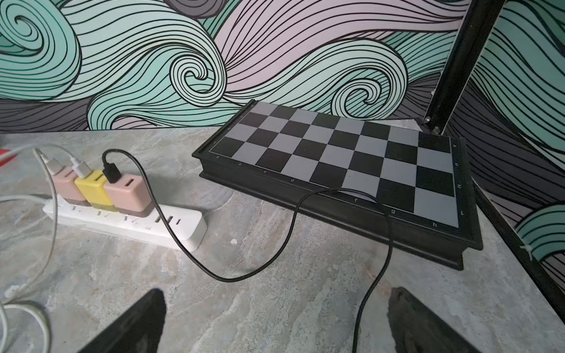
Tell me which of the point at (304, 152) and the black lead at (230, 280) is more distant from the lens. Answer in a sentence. Seen from the camera, of the point at (304, 152) and the black lead at (230, 280) the further one is the point at (304, 152).
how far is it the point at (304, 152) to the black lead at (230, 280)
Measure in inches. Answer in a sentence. In the real scene, the point at (304, 152) and the black lead at (230, 280) are separated by 7.1 in, point to point.
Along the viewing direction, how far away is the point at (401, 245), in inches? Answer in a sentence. In camera coordinates, the point at (401, 245) has a depth of 10.6 in.
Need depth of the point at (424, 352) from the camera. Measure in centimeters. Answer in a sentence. From the lens, the point at (424, 352) is about 8.0 cm away.
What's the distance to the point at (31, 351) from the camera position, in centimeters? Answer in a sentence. Relative to the camera, the point at (31, 351) sits at a depth of 20.6 cm.
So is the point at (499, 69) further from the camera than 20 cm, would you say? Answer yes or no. yes
